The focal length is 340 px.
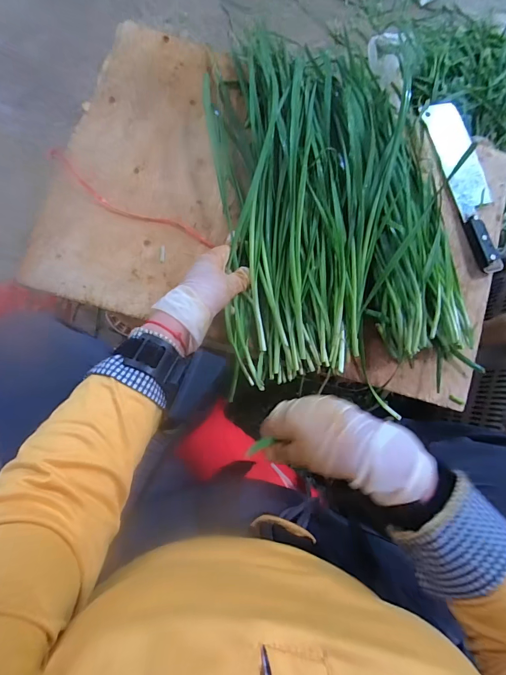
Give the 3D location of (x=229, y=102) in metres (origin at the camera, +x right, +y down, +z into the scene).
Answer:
(-0.034, -0.336, 0.483)

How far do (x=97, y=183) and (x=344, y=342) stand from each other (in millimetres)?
376

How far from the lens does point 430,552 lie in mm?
257

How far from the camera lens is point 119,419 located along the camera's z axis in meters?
0.274

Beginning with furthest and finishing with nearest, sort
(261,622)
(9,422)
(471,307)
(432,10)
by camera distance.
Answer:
(432,10)
(471,307)
(9,422)
(261,622)

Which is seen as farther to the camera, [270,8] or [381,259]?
[270,8]

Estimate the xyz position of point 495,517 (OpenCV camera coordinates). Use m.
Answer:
(0.184, 0.137, 0.257)

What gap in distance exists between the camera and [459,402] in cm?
47.4

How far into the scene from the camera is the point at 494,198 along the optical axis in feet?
1.666

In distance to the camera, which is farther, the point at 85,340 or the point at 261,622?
the point at 85,340

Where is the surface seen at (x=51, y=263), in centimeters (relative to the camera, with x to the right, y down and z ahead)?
(-25.7, -9.4, 43.1)

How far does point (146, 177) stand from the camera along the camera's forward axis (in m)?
0.455

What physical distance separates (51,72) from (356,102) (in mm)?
815

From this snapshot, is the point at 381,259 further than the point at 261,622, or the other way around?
the point at 381,259

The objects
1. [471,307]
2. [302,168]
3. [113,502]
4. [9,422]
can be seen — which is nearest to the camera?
[113,502]

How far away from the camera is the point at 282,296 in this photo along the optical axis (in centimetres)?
42.5

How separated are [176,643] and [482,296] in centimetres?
53.8

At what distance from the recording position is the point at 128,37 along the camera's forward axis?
0.478 m

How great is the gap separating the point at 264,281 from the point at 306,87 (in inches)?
11.21

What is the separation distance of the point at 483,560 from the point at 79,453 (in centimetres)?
30.6

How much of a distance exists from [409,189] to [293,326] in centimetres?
23.9

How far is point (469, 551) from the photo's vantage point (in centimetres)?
24.8

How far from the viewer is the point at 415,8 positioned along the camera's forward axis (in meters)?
0.990
